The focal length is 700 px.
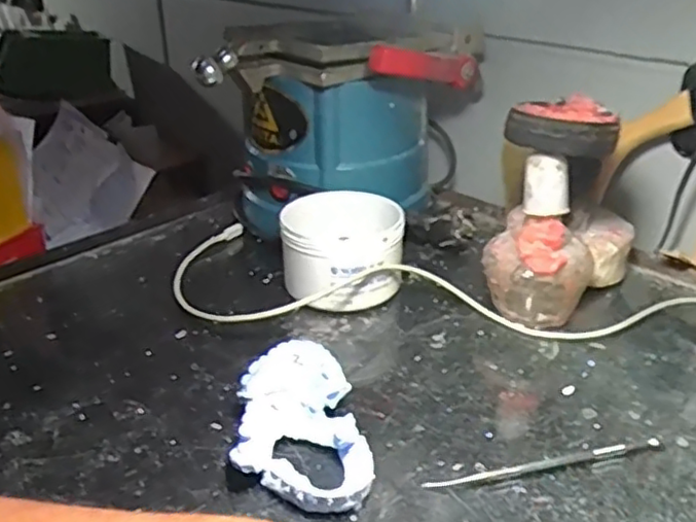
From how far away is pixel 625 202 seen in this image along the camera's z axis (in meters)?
0.639

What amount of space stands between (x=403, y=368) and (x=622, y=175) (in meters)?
0.304

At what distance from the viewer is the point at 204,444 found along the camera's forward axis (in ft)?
1.297

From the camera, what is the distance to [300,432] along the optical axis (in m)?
0.395

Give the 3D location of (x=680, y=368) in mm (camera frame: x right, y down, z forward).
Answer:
(217, 70, 457)

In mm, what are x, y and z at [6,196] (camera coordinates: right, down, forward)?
(-315, -60, 645)

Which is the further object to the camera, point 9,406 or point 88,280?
point 88,280

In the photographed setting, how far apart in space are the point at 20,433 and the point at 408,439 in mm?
225

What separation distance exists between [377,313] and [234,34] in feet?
0.990

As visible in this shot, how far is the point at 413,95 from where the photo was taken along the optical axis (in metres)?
0.594

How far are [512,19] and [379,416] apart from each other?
20.21 inches

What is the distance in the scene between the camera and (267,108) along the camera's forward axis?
575mm

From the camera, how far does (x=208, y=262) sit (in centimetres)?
60.3

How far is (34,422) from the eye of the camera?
0.412 metres

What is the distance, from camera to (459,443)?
39.7cm

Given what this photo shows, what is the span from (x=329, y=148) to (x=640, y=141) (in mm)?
259

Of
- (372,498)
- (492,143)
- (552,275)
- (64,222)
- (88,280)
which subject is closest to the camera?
(372,498)

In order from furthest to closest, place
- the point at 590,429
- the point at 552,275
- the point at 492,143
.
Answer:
the point at 492,143 → the point at 552,275 → the point at 590,429

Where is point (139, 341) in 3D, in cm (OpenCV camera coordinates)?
(-14.8, 5.7, 49.5)

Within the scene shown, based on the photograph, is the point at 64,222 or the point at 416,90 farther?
the point at 64,222

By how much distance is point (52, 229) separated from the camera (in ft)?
2.797

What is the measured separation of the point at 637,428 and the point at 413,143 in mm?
310

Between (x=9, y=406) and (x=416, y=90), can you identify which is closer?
(x=9, y=406)
